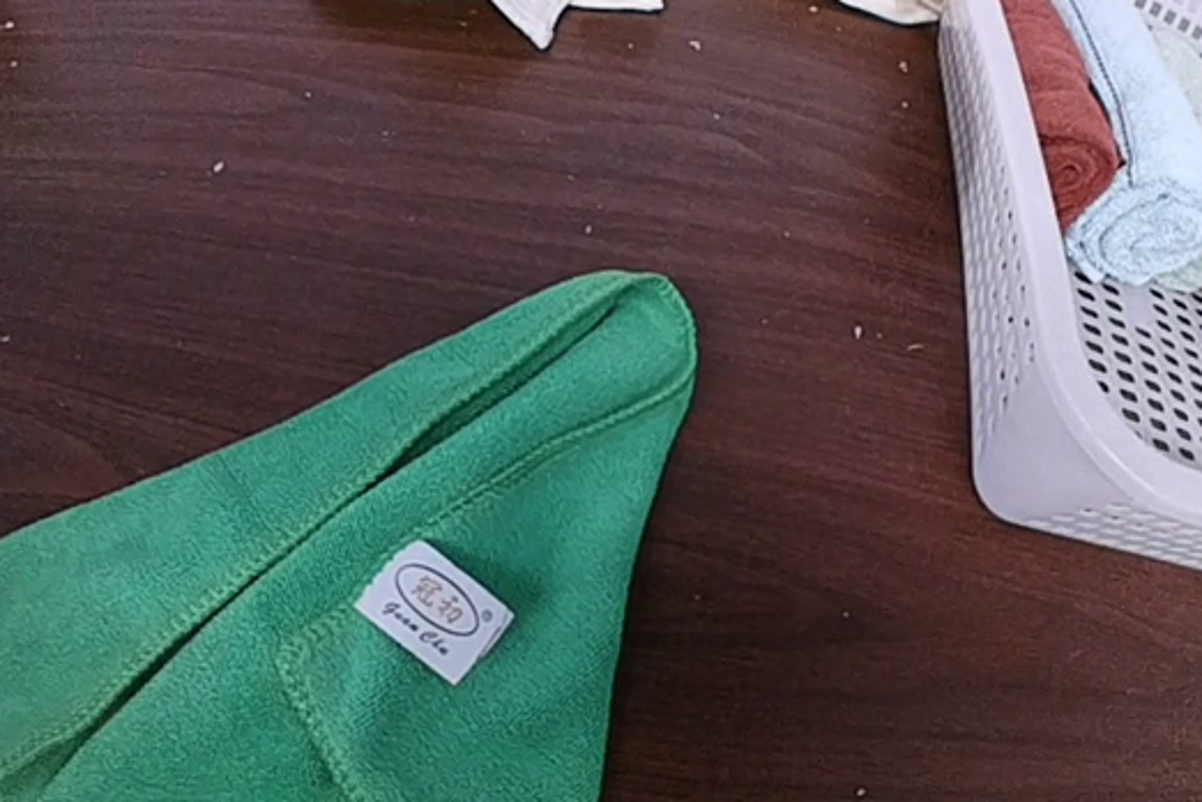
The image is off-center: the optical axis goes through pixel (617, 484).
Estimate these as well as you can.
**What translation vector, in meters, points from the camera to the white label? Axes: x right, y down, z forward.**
(-0.048, 0.030, 0.190)

